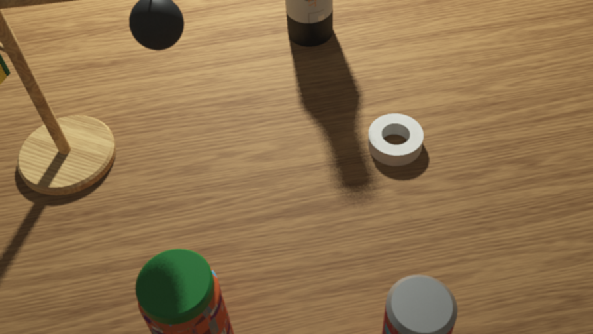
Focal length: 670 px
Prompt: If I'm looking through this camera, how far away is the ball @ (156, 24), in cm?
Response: 50.8 cm

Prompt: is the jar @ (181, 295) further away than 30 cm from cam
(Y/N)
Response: Y

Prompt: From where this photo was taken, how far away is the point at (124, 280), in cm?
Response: 67.2 cm

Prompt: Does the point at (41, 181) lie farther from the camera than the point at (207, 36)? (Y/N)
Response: N

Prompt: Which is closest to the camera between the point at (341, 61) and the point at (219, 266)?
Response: The point at (219, 266)

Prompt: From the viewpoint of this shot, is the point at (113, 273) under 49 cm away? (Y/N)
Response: N

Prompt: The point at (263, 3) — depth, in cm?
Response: 92.3 cm

